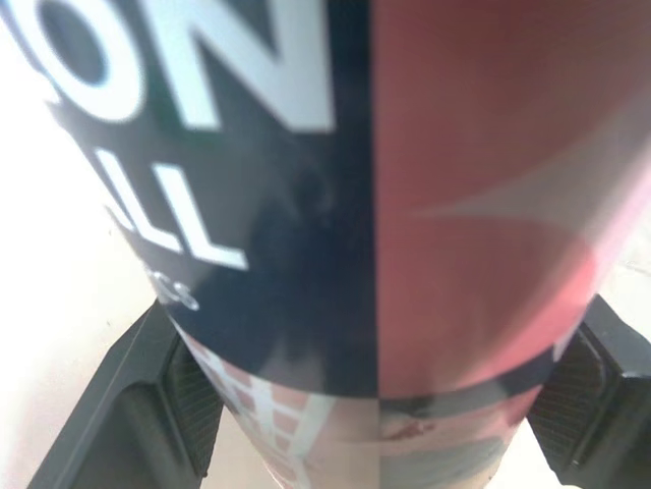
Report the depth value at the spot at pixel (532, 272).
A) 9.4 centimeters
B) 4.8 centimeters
B)
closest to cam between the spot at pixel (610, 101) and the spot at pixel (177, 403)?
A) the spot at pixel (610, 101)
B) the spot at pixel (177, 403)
A)
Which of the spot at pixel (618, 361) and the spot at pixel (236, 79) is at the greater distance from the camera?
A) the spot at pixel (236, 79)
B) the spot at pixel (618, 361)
B)
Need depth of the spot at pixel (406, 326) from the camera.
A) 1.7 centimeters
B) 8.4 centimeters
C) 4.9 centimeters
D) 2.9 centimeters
C)
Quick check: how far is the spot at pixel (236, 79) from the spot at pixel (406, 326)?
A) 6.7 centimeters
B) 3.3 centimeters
B)
